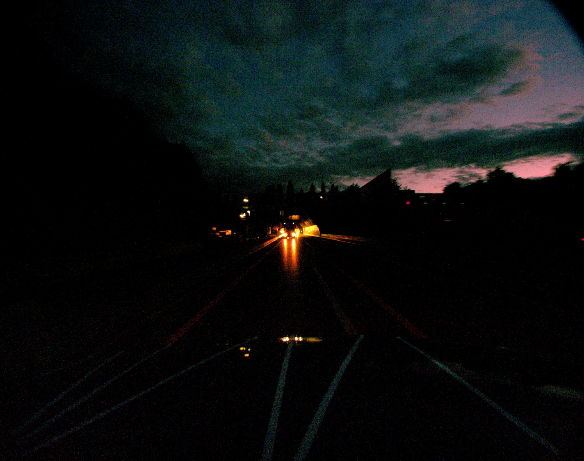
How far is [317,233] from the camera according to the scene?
171 ft

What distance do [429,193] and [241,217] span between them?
130 feet

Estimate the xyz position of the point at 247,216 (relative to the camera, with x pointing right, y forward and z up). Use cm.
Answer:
(-1008, 4497, 366)

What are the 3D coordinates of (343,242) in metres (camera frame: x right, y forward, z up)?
(6.11, 24.76, -1.15)

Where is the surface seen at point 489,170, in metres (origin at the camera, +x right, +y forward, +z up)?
(46.03, 48.10, 14.47)

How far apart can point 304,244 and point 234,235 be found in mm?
9550

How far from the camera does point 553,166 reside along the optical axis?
36.2 meters

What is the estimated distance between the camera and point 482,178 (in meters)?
48.6

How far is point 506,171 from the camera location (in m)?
46.5

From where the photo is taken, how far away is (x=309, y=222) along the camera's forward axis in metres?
67.1

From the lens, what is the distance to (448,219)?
1513 cm

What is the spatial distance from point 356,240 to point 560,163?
5011 cm

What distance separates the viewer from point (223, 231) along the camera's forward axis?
67.7ft

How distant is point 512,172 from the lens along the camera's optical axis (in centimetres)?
4694

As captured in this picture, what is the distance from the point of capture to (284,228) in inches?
1783
